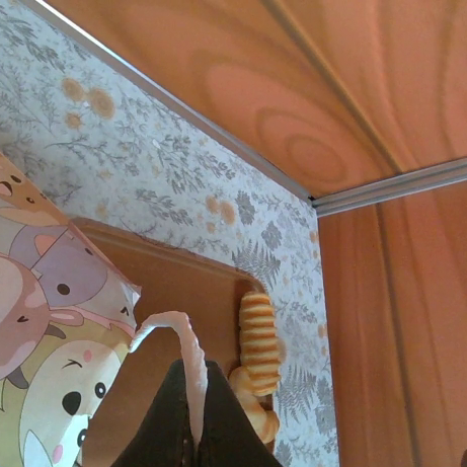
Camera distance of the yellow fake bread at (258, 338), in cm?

Roughly 56.0 centimeters.

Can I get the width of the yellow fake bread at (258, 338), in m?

Roughly 0.055 meters.

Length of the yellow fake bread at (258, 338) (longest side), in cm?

Roughly 14.4 centimeters.

